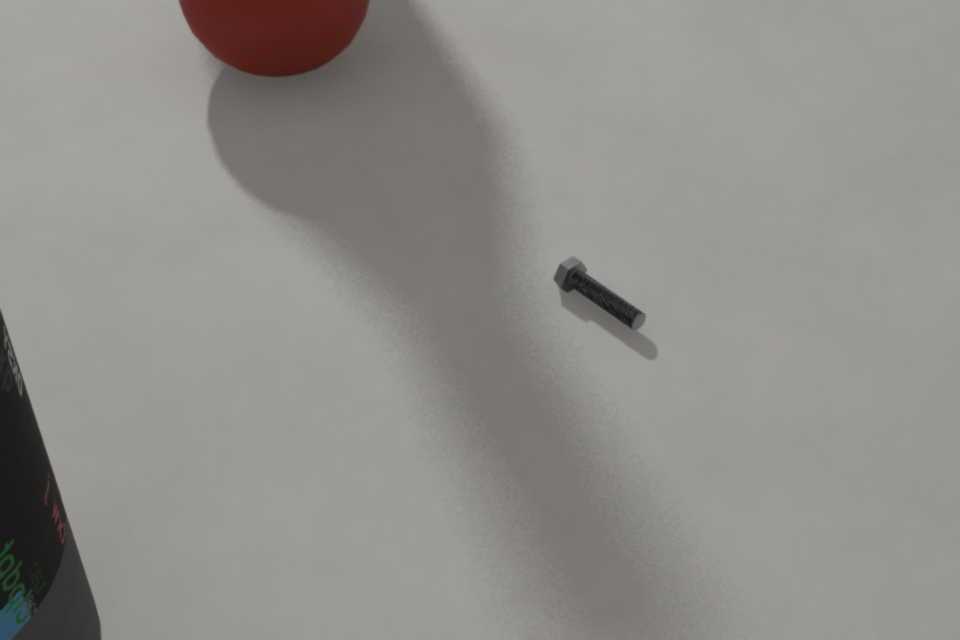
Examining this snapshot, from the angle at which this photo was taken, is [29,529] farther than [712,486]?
No

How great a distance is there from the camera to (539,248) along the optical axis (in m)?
0.42

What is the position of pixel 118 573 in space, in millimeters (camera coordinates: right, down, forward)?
(-89, 62, 334)

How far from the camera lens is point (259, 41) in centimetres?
46.1

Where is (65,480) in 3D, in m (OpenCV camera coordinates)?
(-0.108, 0.042, 0.356)

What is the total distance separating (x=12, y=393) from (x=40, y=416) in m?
0.12

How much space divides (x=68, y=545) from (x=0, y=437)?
0.05m

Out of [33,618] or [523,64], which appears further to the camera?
[523,64]

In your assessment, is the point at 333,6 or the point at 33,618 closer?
the point at 33,618

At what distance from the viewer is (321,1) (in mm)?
459

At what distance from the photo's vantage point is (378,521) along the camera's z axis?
0.35 metres

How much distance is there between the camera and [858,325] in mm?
399

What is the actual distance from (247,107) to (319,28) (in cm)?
4.1

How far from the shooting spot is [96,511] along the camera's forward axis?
348 mm

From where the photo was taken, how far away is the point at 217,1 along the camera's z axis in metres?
0.46

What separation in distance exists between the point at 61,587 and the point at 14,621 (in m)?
0.02

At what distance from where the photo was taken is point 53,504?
28.3 cm
